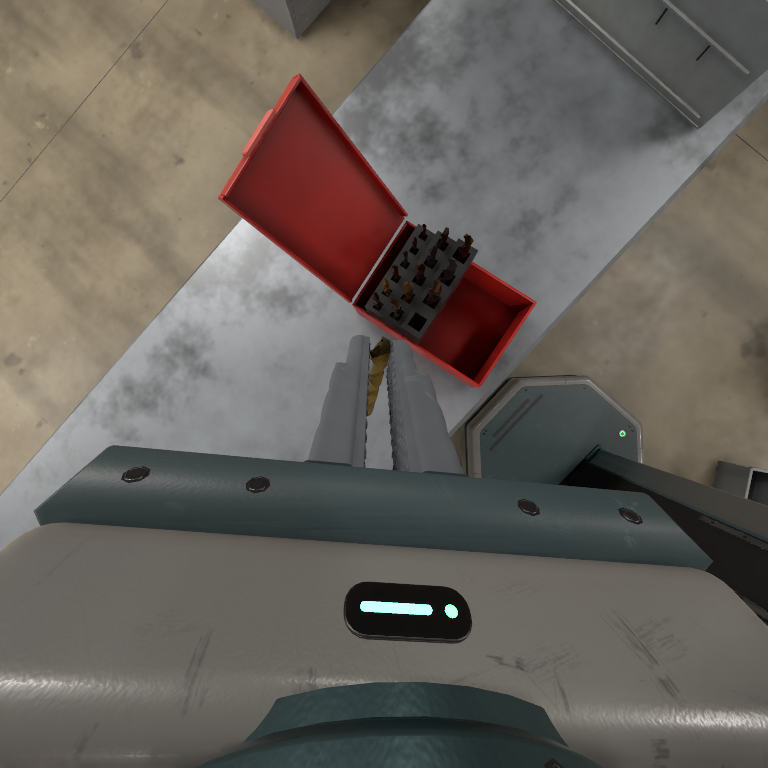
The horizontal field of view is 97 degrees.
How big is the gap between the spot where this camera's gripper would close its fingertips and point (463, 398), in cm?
25.6

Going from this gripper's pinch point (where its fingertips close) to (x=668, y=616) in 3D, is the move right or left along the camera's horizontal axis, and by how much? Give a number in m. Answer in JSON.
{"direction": "right", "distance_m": 0.050}

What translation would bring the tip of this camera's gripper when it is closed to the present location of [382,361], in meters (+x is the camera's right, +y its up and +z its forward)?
(0.002, -0.003, -0.001)

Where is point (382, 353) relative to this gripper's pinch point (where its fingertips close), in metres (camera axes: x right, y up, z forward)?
(0.002, 0.001, -0.009)

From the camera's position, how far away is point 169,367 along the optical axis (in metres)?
0.46

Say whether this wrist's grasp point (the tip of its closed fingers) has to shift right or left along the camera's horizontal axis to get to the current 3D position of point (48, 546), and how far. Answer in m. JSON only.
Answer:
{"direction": "left", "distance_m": 0.048}

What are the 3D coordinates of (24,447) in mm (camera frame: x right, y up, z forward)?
(-1586, -280, 1494)

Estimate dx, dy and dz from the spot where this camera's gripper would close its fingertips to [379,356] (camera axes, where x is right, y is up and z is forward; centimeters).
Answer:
(0.1, -0.1, -0.7)

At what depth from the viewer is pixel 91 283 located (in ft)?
4.84

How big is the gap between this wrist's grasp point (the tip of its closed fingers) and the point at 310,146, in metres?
0.23

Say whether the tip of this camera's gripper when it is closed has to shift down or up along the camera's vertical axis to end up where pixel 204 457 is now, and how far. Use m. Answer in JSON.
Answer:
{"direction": "down", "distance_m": 0.033}

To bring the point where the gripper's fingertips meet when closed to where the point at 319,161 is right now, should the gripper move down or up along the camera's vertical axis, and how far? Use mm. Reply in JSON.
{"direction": "up", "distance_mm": 187}

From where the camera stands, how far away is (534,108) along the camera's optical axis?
432mm

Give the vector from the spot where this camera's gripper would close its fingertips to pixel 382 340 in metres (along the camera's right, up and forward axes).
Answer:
(0.002, 0.008, -0.011)

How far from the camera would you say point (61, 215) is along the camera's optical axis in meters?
1.48

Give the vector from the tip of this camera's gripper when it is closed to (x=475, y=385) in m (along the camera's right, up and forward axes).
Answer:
(0.108, -0.019, 0.180)

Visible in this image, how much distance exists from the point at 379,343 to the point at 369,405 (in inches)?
4.43

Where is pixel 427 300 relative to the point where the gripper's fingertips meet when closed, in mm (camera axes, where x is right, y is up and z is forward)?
(47, 67, 134)
